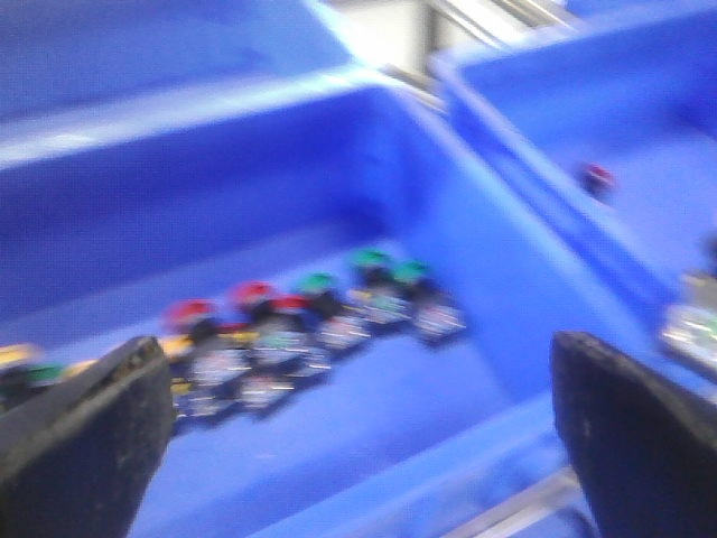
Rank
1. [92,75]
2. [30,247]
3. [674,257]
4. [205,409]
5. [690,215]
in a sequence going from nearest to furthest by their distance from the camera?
1. [205,409]
2. [30,247]
3. [674,257]
4. [690,215]
5. [92,75]

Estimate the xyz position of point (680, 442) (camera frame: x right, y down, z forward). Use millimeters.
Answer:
(41, 25, 70)

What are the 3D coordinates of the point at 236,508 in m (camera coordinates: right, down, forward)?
(-0.087, 0.188, 0.395)

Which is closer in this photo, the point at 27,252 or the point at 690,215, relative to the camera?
the point at 27,252

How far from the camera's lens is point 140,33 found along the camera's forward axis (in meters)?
0.677

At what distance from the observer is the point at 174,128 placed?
42.5 cm

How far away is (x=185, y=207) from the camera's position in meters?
0.481

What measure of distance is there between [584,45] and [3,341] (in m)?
0.608

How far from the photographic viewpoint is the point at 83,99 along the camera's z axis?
0.700m

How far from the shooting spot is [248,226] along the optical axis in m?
0.530

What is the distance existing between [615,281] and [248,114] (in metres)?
0.306

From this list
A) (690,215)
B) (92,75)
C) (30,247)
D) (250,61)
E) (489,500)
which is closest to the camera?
(489,500)

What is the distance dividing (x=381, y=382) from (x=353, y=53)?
0.303 m

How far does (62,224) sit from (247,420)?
213 millimetres

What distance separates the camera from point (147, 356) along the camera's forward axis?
93mm

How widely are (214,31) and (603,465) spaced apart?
733 millimetres

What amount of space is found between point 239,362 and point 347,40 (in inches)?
12.64

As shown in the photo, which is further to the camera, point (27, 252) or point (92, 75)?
point (92, 75)

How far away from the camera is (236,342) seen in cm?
42.3

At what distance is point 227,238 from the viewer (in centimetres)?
52.9

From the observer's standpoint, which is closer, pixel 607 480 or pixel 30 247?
pixel 607 480

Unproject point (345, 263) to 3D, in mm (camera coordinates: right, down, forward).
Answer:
(-14, 20, 546)

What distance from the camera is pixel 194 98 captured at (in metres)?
0.726
